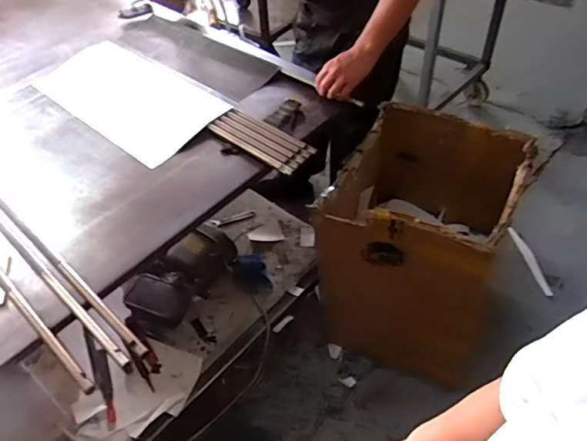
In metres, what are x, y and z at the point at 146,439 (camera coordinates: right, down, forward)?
(-0.400, 0.598, 1.332)

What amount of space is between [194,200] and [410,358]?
0.876m

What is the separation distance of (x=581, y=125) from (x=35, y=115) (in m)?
2.344

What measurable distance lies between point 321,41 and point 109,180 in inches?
32.09

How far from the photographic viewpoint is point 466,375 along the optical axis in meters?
1.451

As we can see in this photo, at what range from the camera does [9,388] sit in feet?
4.133

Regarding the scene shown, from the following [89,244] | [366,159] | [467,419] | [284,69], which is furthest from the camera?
[366,159]

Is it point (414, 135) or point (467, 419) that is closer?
point (467, 419)

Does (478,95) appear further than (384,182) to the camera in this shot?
Yes

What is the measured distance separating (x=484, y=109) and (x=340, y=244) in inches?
66.45

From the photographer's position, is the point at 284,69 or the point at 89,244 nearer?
the point at 89,244

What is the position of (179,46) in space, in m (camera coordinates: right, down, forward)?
(-0.336, -0.514, 1.444)

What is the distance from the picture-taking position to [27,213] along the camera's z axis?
39.39 inches

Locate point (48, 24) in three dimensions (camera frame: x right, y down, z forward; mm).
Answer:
(-893, -716, 1783)

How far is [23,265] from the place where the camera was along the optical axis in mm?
908

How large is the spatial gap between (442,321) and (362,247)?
0.319 metres

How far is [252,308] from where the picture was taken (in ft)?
5.177

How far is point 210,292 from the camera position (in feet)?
5.241

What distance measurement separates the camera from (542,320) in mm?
1671

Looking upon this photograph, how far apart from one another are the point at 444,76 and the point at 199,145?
6.669ft

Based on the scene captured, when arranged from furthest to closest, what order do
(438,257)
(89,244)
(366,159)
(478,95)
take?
(478,95) > (366,159) > (438,257) > (89,244)

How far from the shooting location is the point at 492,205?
1.509 meters

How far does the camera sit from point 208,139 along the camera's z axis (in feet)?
3.801
